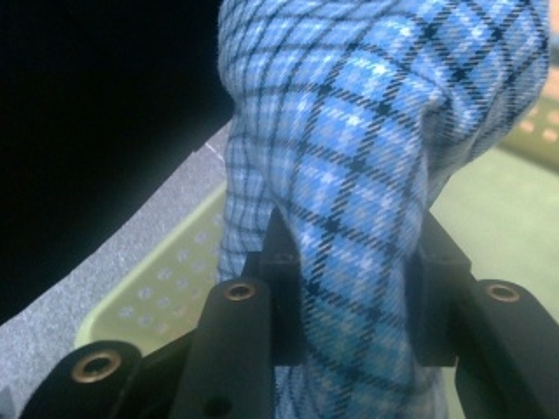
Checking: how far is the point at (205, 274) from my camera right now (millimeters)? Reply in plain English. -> The point at (205, 274) appears at a camera distance of 250 mm.
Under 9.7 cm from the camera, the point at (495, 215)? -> no
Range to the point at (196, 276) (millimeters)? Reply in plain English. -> Seen from the camera, the point at (196, 276) lies at a depth of 246 mm.
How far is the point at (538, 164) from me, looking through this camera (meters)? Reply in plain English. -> The point at (538, 164) has a depth from the camera of 0.236 m.
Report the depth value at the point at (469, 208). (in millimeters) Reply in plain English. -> The estimated depth of the point at (469, 208) from the camera is 243 mm.
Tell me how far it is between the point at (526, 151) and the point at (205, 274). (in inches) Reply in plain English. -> Going straight from the point at (526, 151) to the point at (205, 274) covers 9.0 in.
